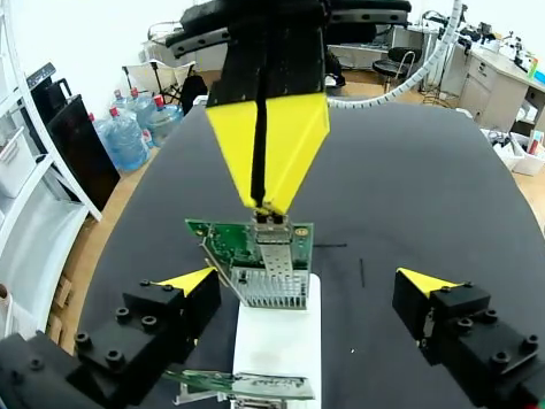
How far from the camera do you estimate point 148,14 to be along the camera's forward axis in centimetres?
175.0

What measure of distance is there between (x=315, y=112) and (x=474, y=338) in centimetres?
9.6

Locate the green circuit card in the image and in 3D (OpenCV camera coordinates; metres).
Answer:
[221,240], at (-0.028, 0.020, 0.130)

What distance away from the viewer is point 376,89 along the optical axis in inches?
82.48

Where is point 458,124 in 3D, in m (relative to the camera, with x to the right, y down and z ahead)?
(0.413, -0.174, 0.403)

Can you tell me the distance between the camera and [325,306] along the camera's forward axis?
8.88 inches

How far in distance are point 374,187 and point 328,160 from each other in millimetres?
85

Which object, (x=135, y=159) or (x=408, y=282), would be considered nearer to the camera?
(x=408, y=282)

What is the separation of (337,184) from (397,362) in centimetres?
24.2

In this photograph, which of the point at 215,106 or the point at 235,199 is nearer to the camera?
the point at 215,106

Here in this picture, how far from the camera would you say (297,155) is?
0.278ft

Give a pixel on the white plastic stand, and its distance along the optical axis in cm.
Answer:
[278, 344], 20.0 cm

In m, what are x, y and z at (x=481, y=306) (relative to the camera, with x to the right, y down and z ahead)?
(0.071, 0.039, 0.056)

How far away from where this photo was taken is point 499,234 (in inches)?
9.12

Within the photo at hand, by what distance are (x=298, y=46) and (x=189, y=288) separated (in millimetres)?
114

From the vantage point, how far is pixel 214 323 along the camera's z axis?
0.735ft

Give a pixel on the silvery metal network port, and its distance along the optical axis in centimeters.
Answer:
(271,276), 15.4 centimeters

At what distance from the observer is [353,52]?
2.132 metres

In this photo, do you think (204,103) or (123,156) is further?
(123,156)

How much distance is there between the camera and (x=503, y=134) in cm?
117.4
